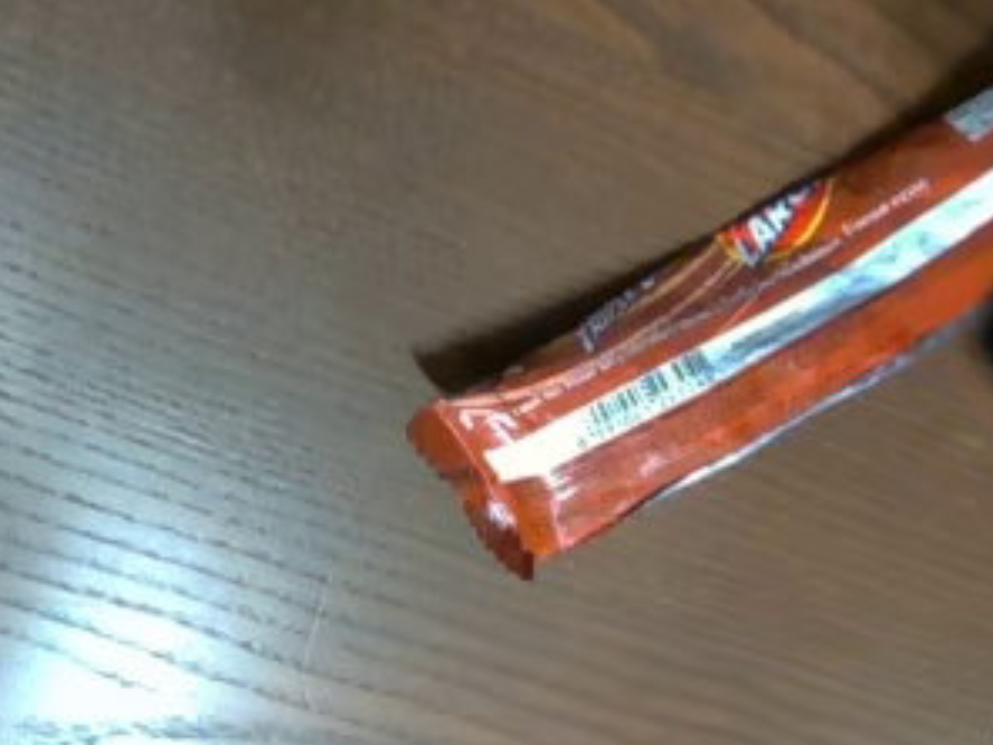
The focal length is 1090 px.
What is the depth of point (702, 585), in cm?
28.9
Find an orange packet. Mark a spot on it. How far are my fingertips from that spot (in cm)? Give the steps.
Where the fingertips would meet: at (464, 740), depth ≈ 9.5 cm
Orange packet: at (820, 286), depth ≈ 24.5 cm
Ahead = object depth - fingertip depth = 24.5 - 9.5 = 15.0 cm
Right of the fingertips ≈ 7.8 cm
Down from the fingertips ≈ -4.9 cm
Distance = sqrt(ahead^2 + right^2 + down^2) = sqrt(15.0^2 + 7.8^2 + (-4.9)^2) = 17.6 cm
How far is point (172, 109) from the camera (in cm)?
22.3
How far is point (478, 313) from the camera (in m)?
0.251
